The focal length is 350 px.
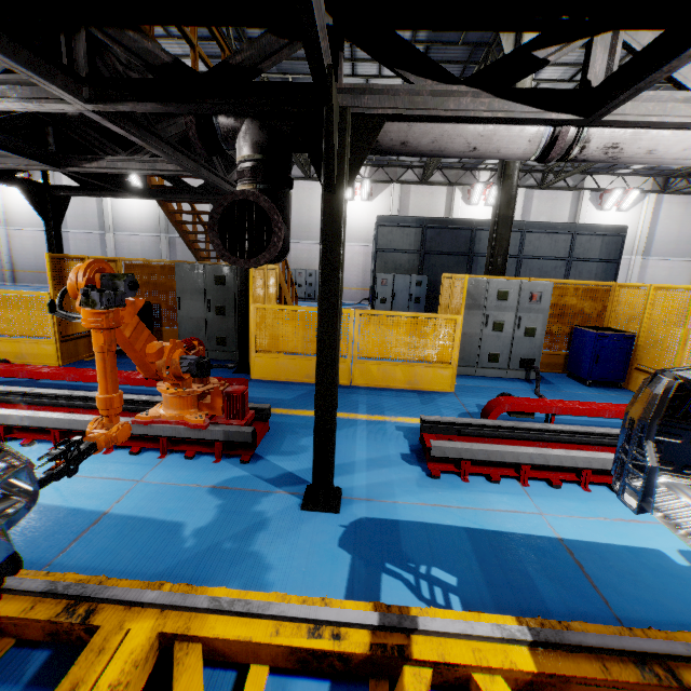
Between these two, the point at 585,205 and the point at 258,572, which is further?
the point at 585,205

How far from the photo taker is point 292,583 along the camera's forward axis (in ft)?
8.08

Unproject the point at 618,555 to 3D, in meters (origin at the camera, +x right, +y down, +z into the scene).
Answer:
(2.26, 1.74, 2.87)

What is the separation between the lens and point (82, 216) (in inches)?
965

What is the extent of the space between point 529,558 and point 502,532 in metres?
0.29

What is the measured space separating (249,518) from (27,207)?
3267 cm

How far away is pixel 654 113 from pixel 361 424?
4.36 m

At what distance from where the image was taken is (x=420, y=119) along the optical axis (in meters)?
2.73

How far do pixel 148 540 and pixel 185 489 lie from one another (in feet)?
2.17

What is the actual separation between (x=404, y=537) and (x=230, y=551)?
1426 mm

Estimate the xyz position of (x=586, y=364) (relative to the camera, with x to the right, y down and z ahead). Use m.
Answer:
(5.26, 0.41, 7.54)

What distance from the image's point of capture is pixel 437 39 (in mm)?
10453

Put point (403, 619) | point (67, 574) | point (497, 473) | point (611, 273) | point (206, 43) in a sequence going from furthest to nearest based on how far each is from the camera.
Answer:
point (611, 273) > point (206, 43) > point (497, 473) > point (67, 574) > point (403, 619)

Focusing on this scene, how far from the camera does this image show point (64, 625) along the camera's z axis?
192 cm

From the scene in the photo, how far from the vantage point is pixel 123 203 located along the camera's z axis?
2416 cm

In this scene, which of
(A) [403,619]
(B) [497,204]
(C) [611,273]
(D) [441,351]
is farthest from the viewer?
(C) [611,273]

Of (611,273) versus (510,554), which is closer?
(510,554)

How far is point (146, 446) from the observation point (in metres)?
4.04

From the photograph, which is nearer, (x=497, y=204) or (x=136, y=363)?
(x=136, y=363)

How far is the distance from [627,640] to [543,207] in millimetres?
25926

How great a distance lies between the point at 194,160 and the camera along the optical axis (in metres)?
4.65

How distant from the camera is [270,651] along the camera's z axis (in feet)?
6.14

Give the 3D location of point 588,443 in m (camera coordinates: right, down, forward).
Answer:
(3.04, 1.22, 4.32)
